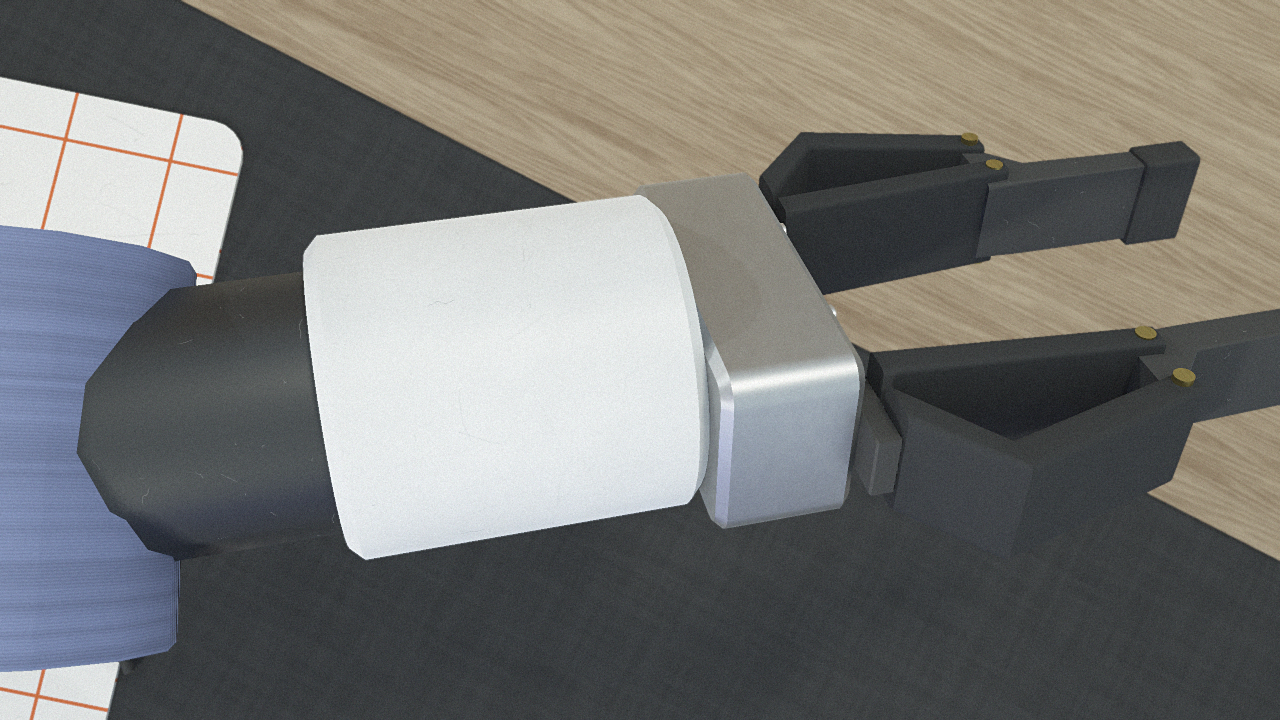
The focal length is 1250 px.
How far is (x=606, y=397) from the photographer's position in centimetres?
25.5

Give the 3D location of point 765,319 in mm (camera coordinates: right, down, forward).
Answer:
(27, -9, 266)

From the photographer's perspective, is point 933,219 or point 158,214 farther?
point 158,214

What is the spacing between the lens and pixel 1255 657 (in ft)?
1.648

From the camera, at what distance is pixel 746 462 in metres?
0.262

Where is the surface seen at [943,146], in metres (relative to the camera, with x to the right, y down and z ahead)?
(0.083, -0.058, 0.341)

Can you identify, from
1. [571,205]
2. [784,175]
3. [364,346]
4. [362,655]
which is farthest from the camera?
[362,655]

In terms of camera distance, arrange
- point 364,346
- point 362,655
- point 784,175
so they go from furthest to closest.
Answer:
point 362,655 > point 784,175 > point 364,346

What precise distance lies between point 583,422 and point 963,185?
0.437 ft

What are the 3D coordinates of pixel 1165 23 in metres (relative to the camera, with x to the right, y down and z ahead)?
(0.580, -0.371, 1.378)

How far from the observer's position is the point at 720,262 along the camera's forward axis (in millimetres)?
283

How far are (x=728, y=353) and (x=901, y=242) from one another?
0.095m

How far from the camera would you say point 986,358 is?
268 millimetres

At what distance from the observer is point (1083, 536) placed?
0.505 meters

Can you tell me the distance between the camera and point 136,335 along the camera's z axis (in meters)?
0.251

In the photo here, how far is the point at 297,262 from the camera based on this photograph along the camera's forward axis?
507 millimetres

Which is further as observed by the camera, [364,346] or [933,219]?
[933,219]

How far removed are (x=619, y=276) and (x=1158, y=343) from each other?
0.119m

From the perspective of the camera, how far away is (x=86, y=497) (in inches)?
9.58

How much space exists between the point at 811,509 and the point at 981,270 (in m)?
1.123

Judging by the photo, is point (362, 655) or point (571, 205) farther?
point (362, 655)

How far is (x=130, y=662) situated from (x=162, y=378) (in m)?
0.282

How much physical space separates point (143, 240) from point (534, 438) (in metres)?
0.314
